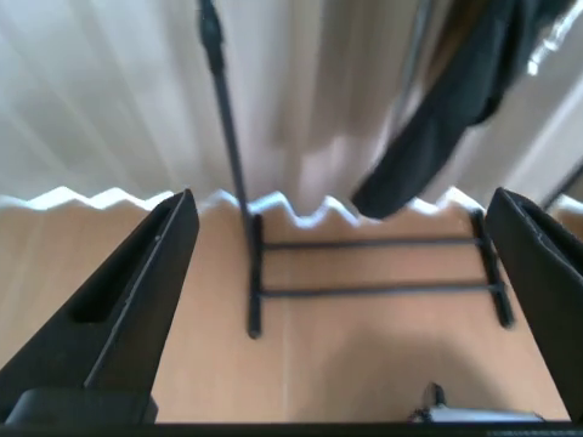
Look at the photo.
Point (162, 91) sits 96.2 cm from the camera.
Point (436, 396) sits 86.4 cm from the camera.
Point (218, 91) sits 63.6 cm from the camera.
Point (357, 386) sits 109.1 cm from the camera.
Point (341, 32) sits 82.2 cm from the camera.
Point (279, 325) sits 119.0 cm from the camera.
